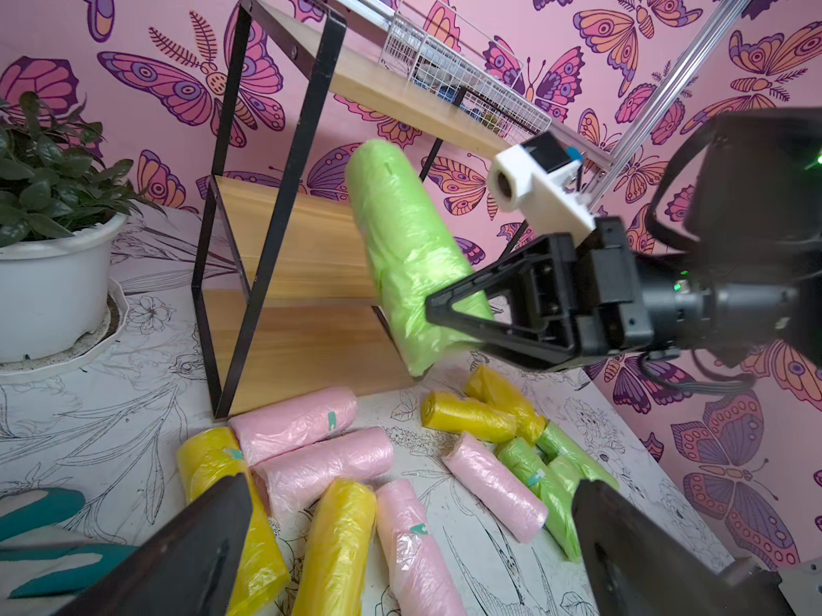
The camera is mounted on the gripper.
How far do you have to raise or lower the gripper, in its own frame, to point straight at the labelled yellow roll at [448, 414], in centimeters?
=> 26.6 down
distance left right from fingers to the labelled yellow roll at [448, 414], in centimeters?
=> 4.9 to the right
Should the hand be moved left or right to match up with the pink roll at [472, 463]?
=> right
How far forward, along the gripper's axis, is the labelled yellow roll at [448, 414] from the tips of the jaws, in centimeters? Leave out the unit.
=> 30.8
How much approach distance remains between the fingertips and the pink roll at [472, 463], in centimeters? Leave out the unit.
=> 24.7
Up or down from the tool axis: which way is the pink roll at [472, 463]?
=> down
